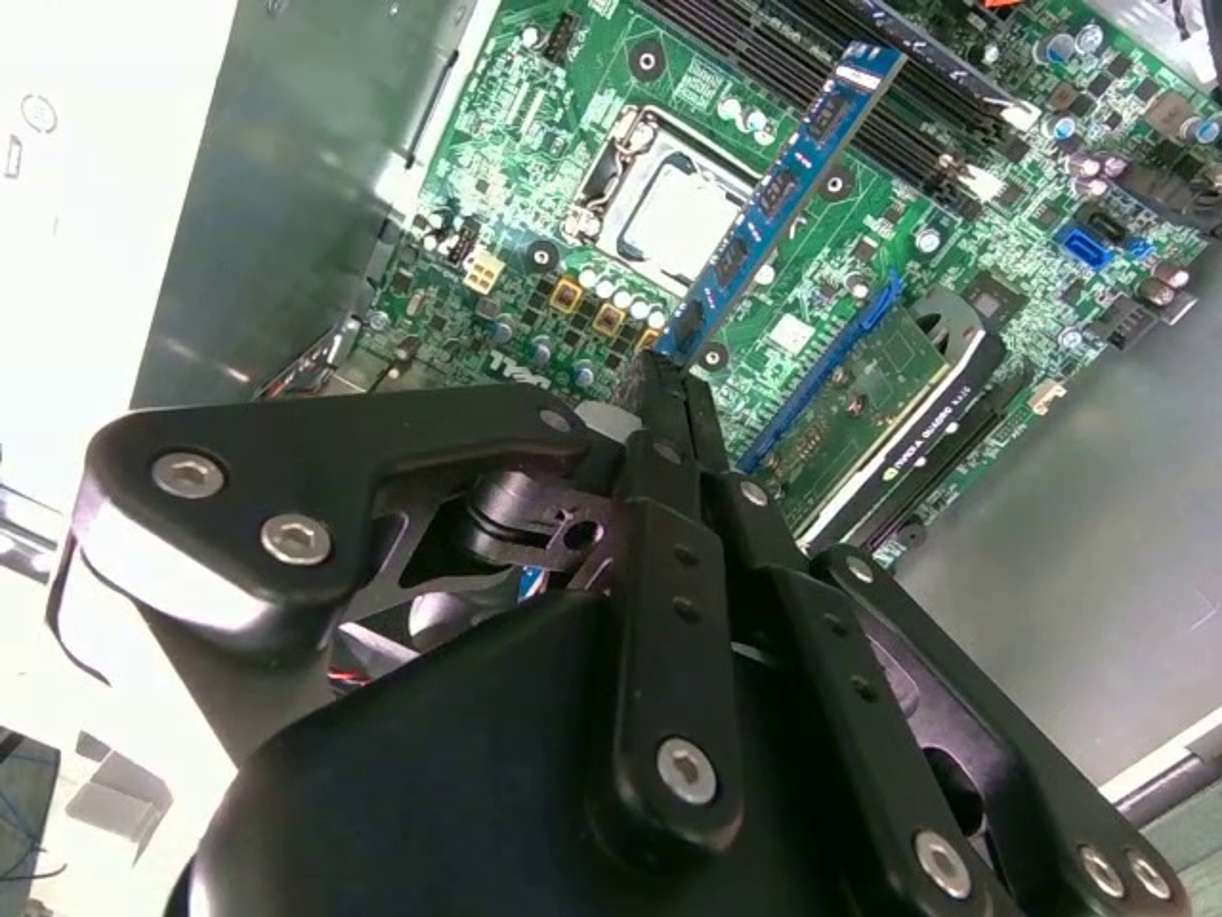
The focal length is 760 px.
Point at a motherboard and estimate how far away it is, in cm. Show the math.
Location: (1012, 220)
Edges: (449, 114), (1141, 338)
Size in the image = sqrt((1141 - 449)^2 + (338 - 114)^2) = 727 px
Actual size: about 25.3 cm
Distance from the camera = focal length * actual size / size in the image = 760 * 25.3 / 727 = 26.4 cm
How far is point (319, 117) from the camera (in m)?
0.18
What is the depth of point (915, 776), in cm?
7.7
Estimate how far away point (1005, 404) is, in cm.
27.5
